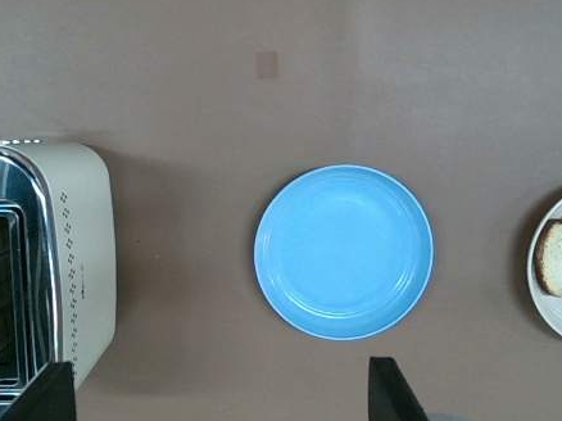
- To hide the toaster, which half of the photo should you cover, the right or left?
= left
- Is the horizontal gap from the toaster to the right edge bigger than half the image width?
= yes
